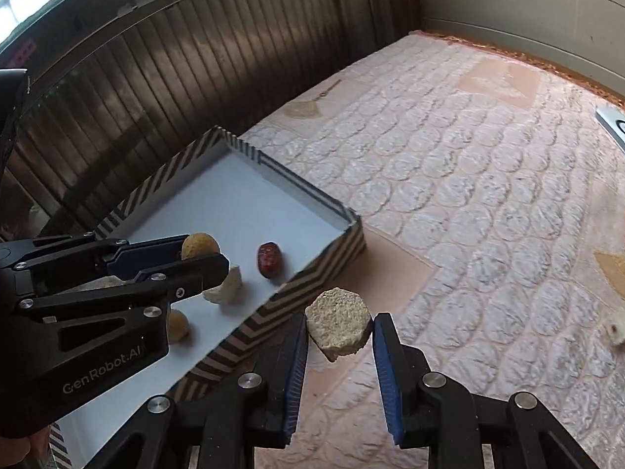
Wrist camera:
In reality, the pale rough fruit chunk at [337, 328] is 26 mm wide.
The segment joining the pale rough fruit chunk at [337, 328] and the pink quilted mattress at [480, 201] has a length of 176 mm.
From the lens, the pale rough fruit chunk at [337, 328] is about 115 mm away.
